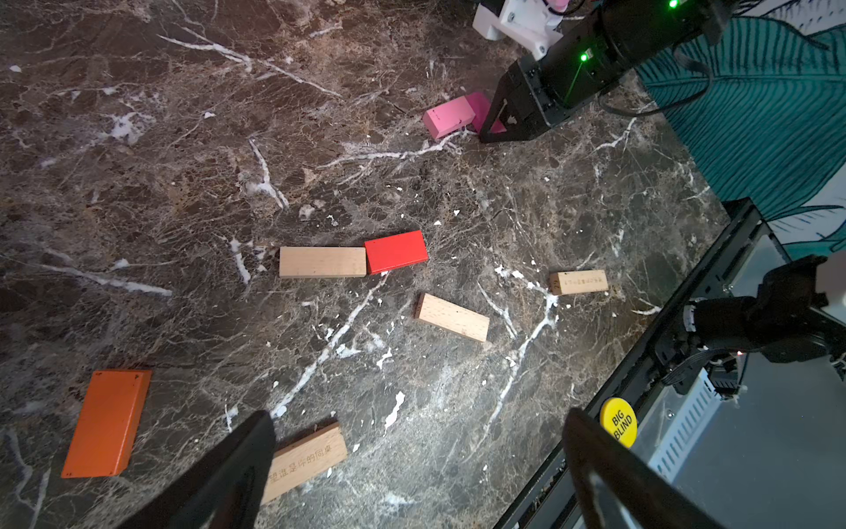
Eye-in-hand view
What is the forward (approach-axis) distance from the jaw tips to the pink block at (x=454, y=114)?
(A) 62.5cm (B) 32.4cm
(B)
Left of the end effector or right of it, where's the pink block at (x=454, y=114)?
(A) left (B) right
(B)
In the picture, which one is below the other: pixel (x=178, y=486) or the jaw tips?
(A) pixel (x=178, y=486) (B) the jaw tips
(A)
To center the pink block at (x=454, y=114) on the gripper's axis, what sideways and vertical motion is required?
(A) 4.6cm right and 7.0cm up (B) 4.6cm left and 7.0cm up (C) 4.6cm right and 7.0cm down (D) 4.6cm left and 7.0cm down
(A)
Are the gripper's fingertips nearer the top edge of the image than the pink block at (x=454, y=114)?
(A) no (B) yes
(A)
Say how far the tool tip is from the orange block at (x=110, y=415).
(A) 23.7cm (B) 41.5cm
(A)
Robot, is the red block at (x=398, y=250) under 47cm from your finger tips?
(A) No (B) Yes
(B)
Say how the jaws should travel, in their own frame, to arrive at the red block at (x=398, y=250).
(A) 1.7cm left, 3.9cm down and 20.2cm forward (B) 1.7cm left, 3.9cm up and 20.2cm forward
(A)
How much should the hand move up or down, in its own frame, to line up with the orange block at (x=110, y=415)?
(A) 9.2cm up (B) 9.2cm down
(B)
